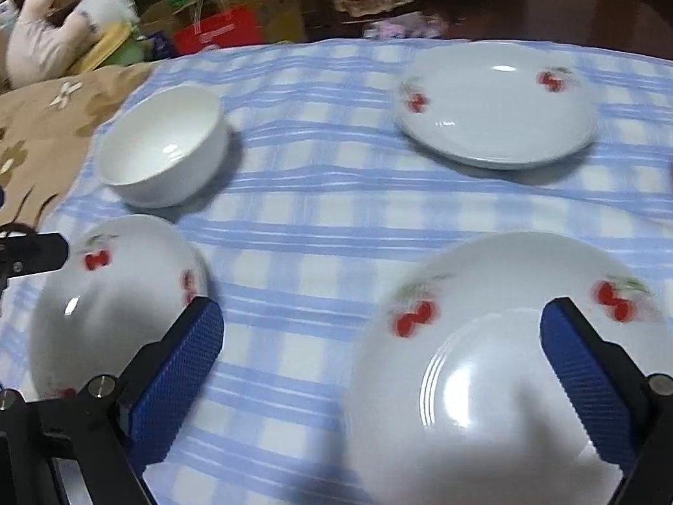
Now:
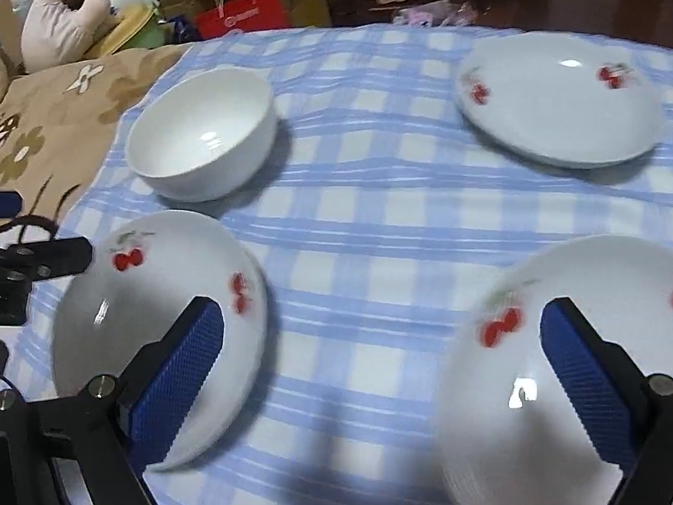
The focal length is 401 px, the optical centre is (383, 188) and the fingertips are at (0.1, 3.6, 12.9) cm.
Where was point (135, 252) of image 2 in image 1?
[102, 253]
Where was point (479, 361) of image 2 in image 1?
[393, 351]
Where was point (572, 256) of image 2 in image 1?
[484, 252]
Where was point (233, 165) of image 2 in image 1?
[187, 173]
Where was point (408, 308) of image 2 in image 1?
[332, 301]
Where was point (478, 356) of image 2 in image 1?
[392, 346]
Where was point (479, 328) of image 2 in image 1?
[391, 320]
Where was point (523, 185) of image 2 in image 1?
[449, 186]
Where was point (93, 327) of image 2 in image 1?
[64, 321]
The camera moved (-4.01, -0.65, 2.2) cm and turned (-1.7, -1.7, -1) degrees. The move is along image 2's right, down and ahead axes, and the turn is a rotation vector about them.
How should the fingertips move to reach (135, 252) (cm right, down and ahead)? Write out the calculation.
In image 1: (102, 253)
Lens distortion: too large to triangulate
Depth by eye ≈ 27.0 cm
Right of the camera ≈ -19.5 cm
Down from the camera ≈ 5.0 cm
From the fingertips = (right, down, depth) - fingertips = (-19.5, 5.0, 27.0) - (0.1, 3.6, 12.9) = (-19.6, 1.4, 14.1) cm
Between the fingers? no
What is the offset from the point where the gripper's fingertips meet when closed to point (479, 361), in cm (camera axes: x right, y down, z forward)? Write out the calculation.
In image 1: (393, 351)
Lens distortion: too large to triangulate
Depth by eye ≈ 18.9 cm
Right of the camera ≈ 5.0 cm
Down from the camera ≈ 8.9 cm
From the fingertips = (right, down, depth) - fingertips = (5.0, 8.9, 18.9) - (0.1, 3.6, 12.9) = (4.9, 5.3, 6.0) cm
Between the fingers? no
